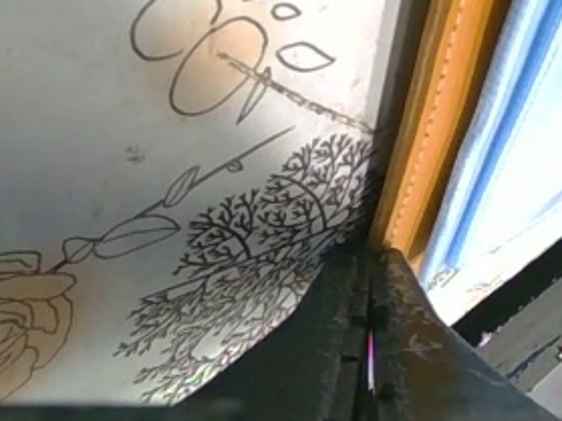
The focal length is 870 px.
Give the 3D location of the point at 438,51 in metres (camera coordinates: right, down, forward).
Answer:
(0.020, -0.021, 0.110)

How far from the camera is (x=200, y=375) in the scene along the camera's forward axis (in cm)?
14.6

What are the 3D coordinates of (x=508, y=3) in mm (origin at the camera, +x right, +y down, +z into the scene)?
(30, -27, 109)

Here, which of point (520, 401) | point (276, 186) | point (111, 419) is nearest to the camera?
point (111, 419)

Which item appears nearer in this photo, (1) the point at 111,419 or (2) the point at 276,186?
(1) the point at 111,419

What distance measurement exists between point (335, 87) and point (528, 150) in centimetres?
4.0

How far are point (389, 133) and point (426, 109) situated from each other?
0.043ft

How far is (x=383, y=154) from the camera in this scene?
0.435ft

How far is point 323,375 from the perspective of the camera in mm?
89

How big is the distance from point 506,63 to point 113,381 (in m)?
0.07

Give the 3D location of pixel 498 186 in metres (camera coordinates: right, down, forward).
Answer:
(0.035, -0.004, 0.136)

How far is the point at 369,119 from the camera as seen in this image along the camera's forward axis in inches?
4.81

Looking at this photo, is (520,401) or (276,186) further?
(276,186)

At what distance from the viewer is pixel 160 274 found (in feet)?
0.38

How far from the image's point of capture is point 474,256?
15.6 centimetres

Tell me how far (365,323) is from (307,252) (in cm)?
3.1

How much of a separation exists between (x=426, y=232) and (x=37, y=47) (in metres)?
0.09

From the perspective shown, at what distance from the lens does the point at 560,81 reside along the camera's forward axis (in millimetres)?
122

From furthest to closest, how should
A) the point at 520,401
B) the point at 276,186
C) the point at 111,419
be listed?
the point at 276,186 > the point at 520,401 > the point at 111,419

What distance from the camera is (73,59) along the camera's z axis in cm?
7.9

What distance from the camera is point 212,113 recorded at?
97mm

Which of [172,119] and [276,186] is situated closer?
[172,119]

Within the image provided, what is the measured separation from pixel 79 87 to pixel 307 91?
0.108ft
